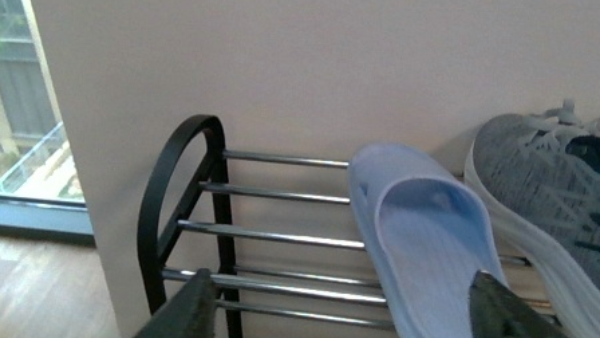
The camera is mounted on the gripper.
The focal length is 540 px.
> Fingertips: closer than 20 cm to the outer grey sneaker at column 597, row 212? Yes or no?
No
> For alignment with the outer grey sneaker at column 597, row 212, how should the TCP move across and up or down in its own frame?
18.1 cm to the right / 12.4 cm down
